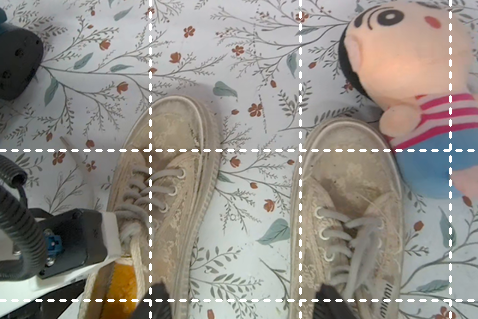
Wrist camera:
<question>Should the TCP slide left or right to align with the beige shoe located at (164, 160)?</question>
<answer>To grasp the beige shoe located at (164, 160), the jaws have to slide left.</answer>
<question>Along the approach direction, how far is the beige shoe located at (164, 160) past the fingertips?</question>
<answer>Measured along the approach axis, the fingertips are short of the beige shoe located at (164, 160) by 7.4 inches.</answer>
